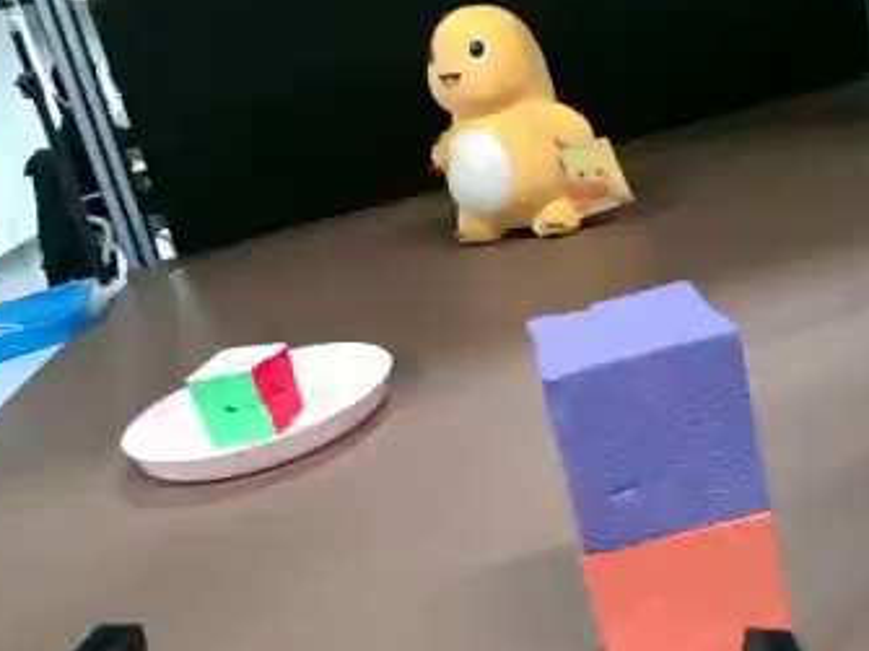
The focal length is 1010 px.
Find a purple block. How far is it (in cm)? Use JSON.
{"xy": [642, 372], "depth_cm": 29.4}
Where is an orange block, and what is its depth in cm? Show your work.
Location: (675, 600)
Edge pixels: (602, 640), (786, 596)
Size in pixels = √((786 − 602)² + (640 − 596)²) = 189 px
Physical size ≈ 6.0 cm
Distance from the camera = focal length × physical size / size in pixels = 1010 × 6.0 / 189 = 32.1 cm
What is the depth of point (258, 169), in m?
1.457
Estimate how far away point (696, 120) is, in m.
1.523
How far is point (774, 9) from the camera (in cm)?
149.2
